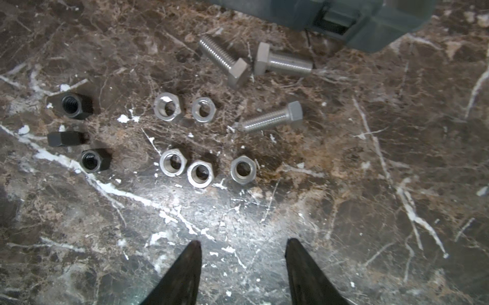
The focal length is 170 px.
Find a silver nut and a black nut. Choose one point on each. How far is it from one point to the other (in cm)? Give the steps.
Silver nut: at (243, 175), depth: about 16.8 cm
Black nut: at (95, 158), depth: about 17.0 cm
Gap across the image: about 14.7 cm
Depth gap = 17.0 - 16.8 = 0.2 cm
Straight-line distance = sqrt(gap across the image^2 + depth gap^2) = sqrt(14.7^2 + 0.2^2) = 14.7 cm
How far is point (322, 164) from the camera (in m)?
0.166
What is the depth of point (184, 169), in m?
0.156
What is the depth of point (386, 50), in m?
0.159
